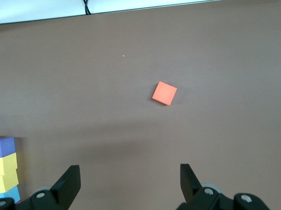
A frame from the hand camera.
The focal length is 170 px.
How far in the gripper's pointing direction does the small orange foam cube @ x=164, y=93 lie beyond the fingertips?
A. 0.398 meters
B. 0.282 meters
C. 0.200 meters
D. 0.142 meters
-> A
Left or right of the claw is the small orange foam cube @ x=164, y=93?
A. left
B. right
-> B
